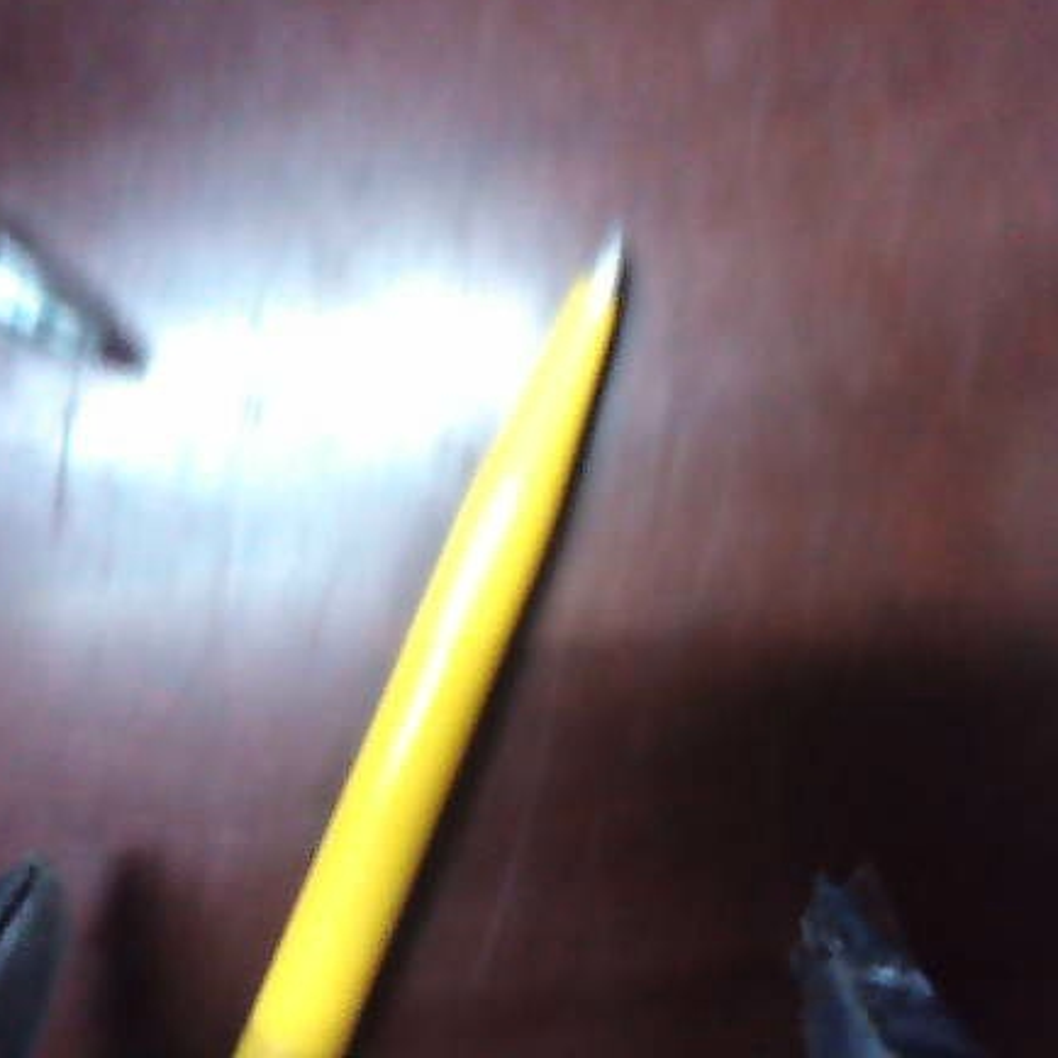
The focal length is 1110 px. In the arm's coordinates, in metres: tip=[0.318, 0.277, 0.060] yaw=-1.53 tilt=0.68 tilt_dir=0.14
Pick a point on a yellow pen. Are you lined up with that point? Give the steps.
Yellow pen: pixel (444, 669)
Going straight down, the gripper lands at: (451, 866)
Error right in the picture ~ 0.000 m
Error up in the picture ~ 0.019 m
Picture right, in the arm's axes = (cos(yaw), sin(yaw)) = (cos(-1.53), sin(-1.53)) = (0.041, -0.999)
Picture up, in the arm's axes = (-sin(yaw), cos(yaw)) = (0.999, 0.041)
Move = error right * picture right + error up * picture up = 0.000 * (0.041, -0.999) + 0.019 * (0.999, 0.041) = (0.019, 0.001) m
New position = tip + move = (0.318, 0.277) + (0.019, 0.001) = (0.337, 0.278) m
Distance to move = sqrt(0.019**2 + 0.001**2) = 0.019 m
Lined up (within 0.02 m)? 0.019 < 0.02, so yes
